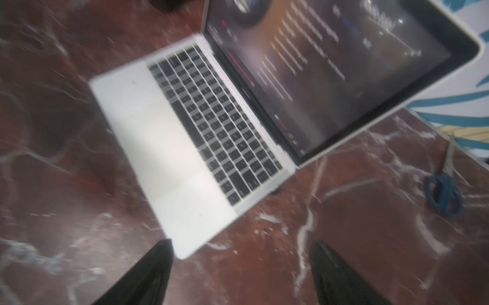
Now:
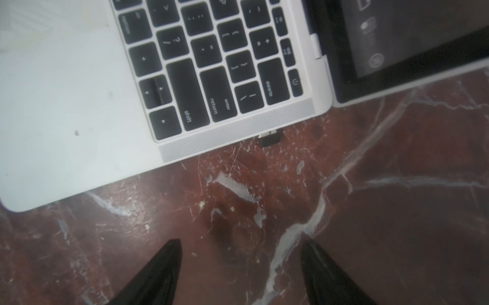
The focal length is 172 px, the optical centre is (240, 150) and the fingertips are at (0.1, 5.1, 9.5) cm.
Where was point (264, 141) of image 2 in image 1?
[274, 192]
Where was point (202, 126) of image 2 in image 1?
[248, 194]
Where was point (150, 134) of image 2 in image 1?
[228, 205]
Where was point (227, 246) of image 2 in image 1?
[274, 249]
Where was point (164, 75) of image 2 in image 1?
[228, 179]
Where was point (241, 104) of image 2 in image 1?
[260, 180]
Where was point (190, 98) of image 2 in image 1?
[240, 185]
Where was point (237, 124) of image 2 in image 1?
[262, 189]
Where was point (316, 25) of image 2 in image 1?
[277, 141]
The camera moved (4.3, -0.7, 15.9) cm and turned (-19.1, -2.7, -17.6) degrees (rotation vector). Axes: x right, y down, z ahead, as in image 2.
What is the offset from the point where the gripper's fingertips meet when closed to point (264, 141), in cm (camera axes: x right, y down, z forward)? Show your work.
Match in image 1: (274, 192)
Lens distortion: small, but non-square pixels can throw off triangulation
Estimated depth ≈ 11.8 cm
Right of the camera = (x - centre x) · depth / focal length = (264 - 240) · 11.8 / 172 = 1.6 cm
Down from the camera = (y - centre y) · depth / focal length = (141 - 150) · 11.8 / 172 = -0.6 cm
Offset = (right, down, depth) - fingertips = (1.6, -0.6, 11.8) - (0.1, 5.1, 9.5) = (1.5, -5.7, 2.3) cm
Between the fingers? no
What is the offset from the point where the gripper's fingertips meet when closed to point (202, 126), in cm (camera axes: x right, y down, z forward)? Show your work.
Match in image 1: (248, 194)
Lens distortion: small
Corrected for the turn = (248, 194) rotated by (19.1, 2.7, 17.6) degrees = (251, 138)
Disparity in x = 251 - 202 = 49 px
Pixels from centre = 251 - 240 = 11 px
Depth = (focal length · move right - pixels from centre · move ahead) / disparity = (172 · 4.3 - 11 · 15.9) / 49 = (739.6 - 174.9) / 49 = 564.7 / 49 = 11.5 cm
Right of the camera = (x - centre x) · depth / focal length = (202 - 240) · 11.5 / 172 = -2.5 cm
Down from the camera = (y - centre y) · depth / focal length = (126 - 150) · 11.5 / 172 = -1.6 cm
Offset = (right, down, depth) - fingertips = (-2.5, -1.6, 11.5) - (0.1, 5.1, 9.5) = (-2.6, -6.7, 2.0) cm
Between the fingers? no
